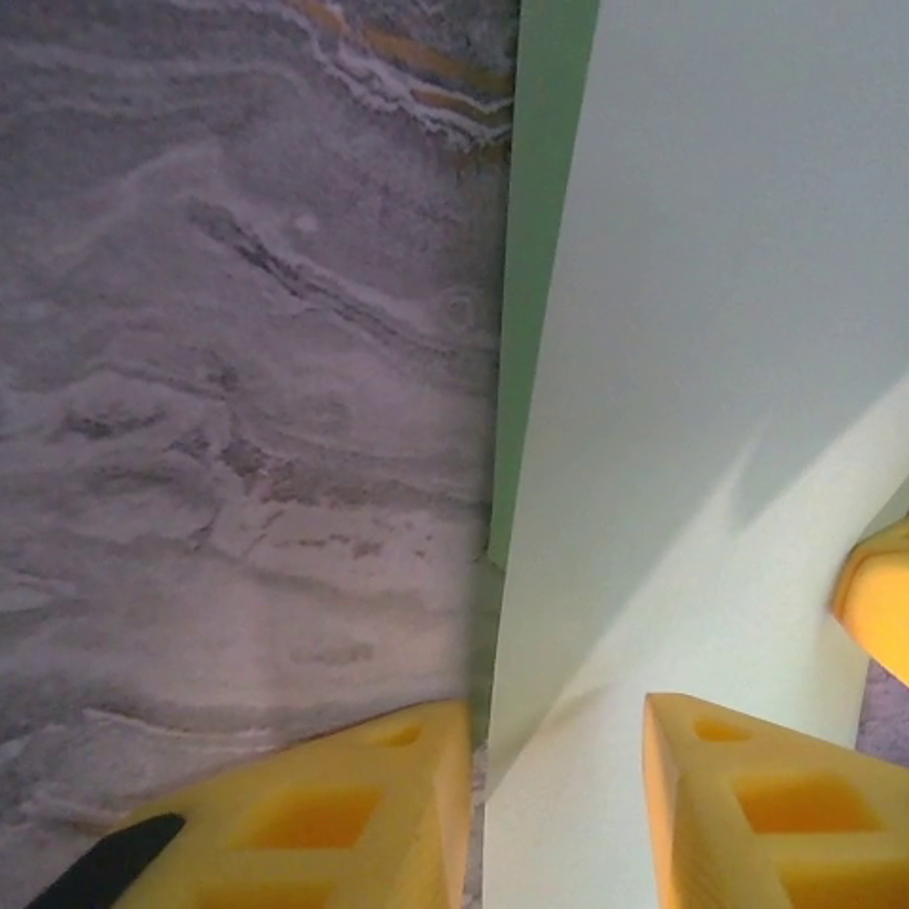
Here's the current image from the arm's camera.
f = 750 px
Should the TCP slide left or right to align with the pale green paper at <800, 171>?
right
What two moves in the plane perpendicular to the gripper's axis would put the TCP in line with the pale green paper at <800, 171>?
right 3.2 centimeters; up 6.4 centimeters
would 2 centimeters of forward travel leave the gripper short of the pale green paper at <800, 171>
yes
